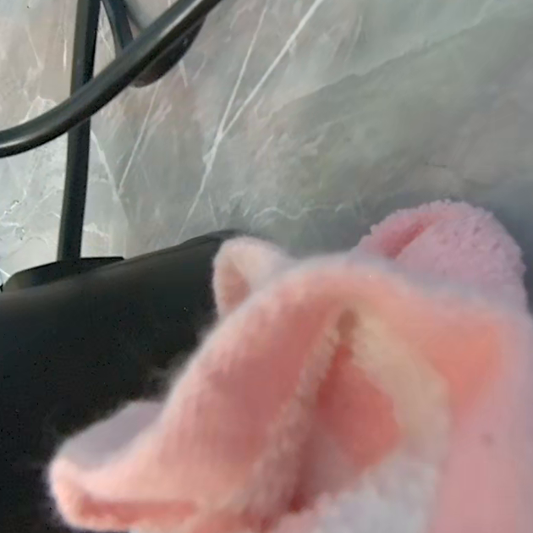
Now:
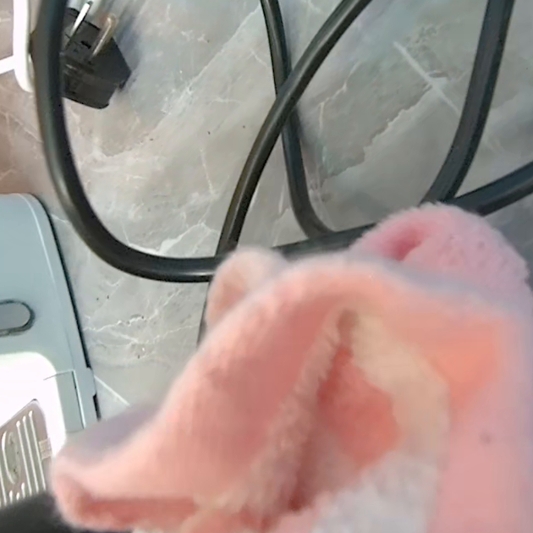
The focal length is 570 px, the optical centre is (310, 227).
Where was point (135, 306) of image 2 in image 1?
[12, 193]
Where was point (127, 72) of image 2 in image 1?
out of view
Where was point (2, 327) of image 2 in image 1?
out of view
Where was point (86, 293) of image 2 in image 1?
out of view
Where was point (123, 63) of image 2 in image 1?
out of view
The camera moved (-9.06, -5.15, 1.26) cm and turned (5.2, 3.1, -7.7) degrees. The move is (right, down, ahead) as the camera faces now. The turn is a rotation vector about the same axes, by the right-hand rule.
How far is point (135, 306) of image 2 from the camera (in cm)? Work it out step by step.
Match in image 1: (12, 193)
Lens distortion: small, but non-square pixels can throw off triangulation
Depth by eye ≈ 29.9 cm
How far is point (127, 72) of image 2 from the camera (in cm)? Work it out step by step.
Match in image 1: out of view, so can't triangulate
Depth by eye ≈ 29.8 cm
